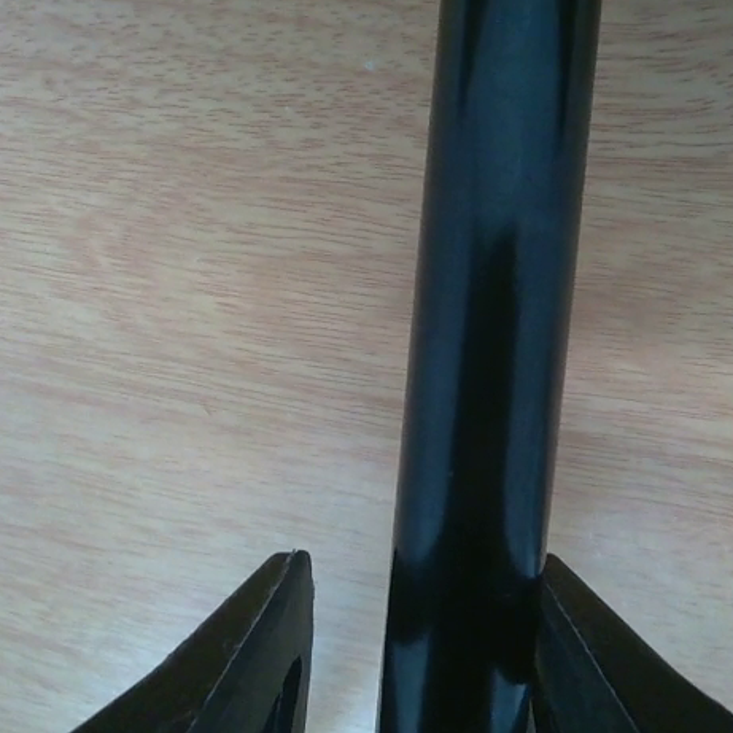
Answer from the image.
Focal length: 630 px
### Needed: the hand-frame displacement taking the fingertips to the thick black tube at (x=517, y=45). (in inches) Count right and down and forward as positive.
0.5, -2.9, 0.4

